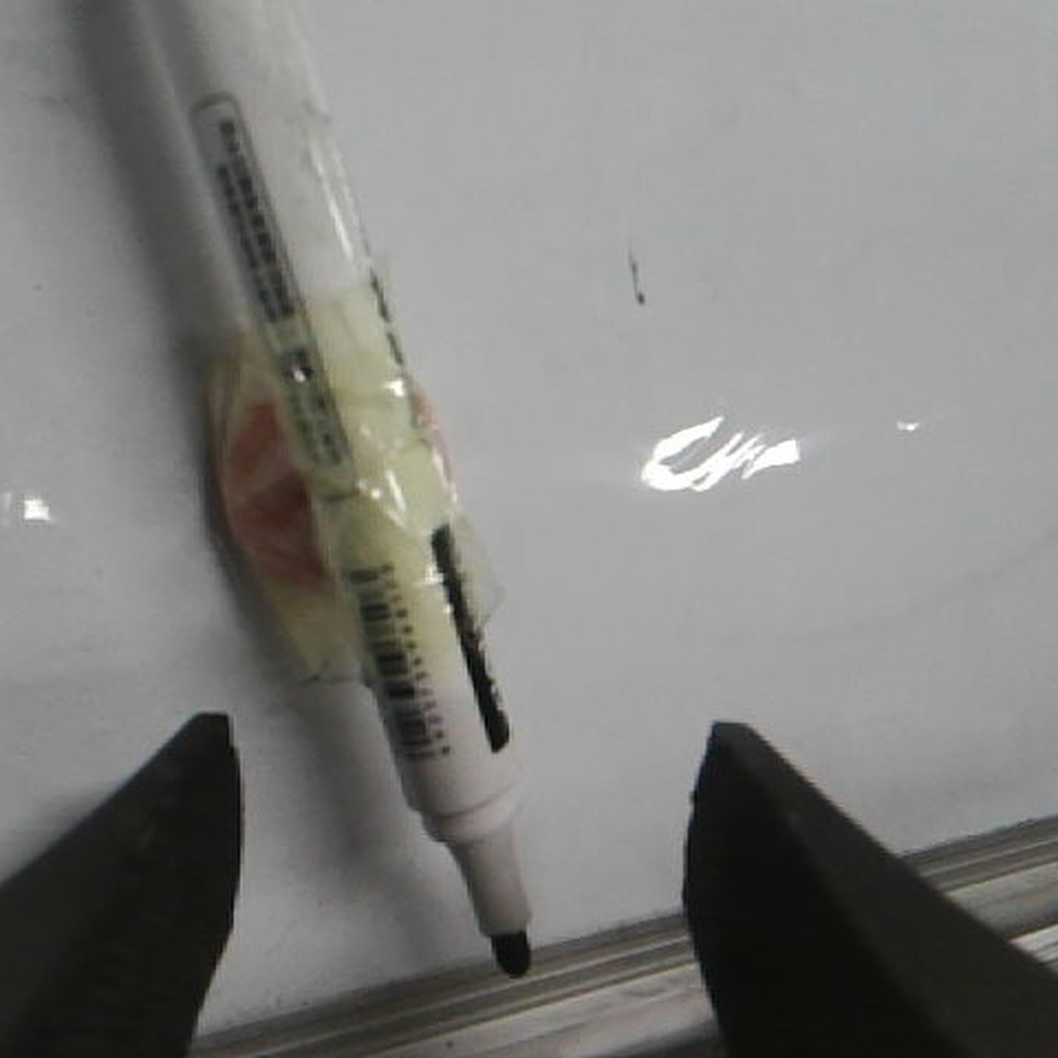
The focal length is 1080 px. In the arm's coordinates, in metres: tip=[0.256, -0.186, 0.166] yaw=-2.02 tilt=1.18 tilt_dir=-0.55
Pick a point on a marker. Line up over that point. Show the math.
Marker: at (314, 320)
Going straight down, the gripper lands at: (366, 981)
Offset right in the picture ≈ -0.026 m
Offset up in the picture ≈ 0.041 m
Picture right, in the arm's axes = (cos(yaw), sin(yaw)) = (cos(-2.02), sin(-2.02)) = (-0.434, -0.901)
Picture up, in the arm's axes = (-sin(yaw), cos(yaw)) = (0.901, -0.434)
Move = offset right × picture right + offset up × picture up = -0.026 × (-0.434, -0.901) + 0.041 × (0.901, -0.434) = (0.048, 0.006) m
Goal = tip + move = (0.256, -0.186) + (0.048, 0.006) = (0.304, -0.180) m
Length of the move = √(0.048² + 0.006²) = 0.048 m
Lined up already (within 0.02 m)? 0.048 ≥ 0.02, so no
